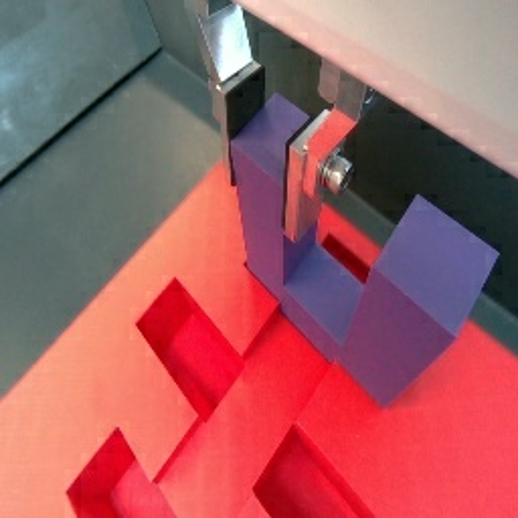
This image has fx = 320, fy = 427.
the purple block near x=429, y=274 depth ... 10.5 centimetres
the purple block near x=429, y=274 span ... 7.9 centimetres
